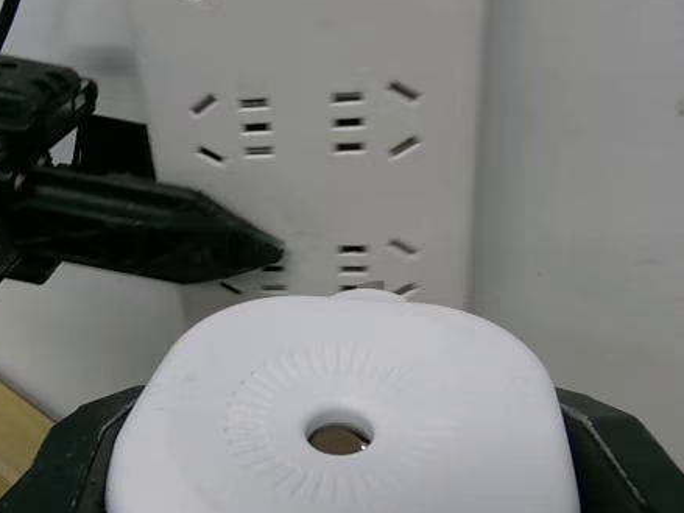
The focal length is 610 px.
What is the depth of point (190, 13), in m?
0.148
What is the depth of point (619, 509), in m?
0.067
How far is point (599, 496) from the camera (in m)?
0.071
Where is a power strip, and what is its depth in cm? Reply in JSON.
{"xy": [312, 91], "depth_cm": 15.4}
